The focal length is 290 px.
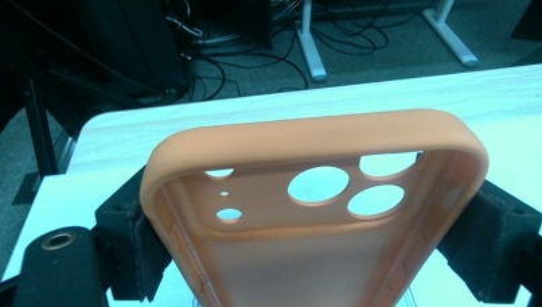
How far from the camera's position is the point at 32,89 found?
0.963 m

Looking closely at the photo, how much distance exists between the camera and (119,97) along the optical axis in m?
1.198

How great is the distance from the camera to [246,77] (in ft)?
4.667

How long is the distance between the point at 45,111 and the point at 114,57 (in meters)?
0.311

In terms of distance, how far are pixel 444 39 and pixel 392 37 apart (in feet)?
0.863

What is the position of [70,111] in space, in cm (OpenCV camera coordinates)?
(-75.4, -15.9, 109.8)

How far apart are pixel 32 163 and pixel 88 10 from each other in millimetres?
659

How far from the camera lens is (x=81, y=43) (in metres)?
1.068

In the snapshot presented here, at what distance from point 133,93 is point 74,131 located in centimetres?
27.2

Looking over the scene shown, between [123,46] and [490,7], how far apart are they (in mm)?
2018

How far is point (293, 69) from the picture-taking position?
1442 mm

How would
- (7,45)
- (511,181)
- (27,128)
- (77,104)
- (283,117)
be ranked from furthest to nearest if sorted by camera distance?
1. (27,128)
2. (77,104)
3. (7,45)
4. (283,117)
5. (511,181)

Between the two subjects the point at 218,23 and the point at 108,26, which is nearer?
the point at 108,26

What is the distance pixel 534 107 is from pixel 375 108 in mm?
180

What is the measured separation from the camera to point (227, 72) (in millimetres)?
1450

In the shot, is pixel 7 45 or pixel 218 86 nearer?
pixel 7 45

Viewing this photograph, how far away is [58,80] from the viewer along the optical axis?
1.029 m

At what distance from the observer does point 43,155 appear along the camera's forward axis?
97.7cm

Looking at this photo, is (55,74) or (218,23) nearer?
(55,74)

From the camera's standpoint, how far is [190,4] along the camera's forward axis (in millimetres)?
1414

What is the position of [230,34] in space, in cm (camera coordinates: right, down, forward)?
(-22.4, -66.3, 162.0)

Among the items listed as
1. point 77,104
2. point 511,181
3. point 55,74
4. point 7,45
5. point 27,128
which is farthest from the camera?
point 27,128

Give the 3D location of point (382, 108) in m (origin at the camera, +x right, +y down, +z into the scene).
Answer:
(0.130, -0.052, 0.337)
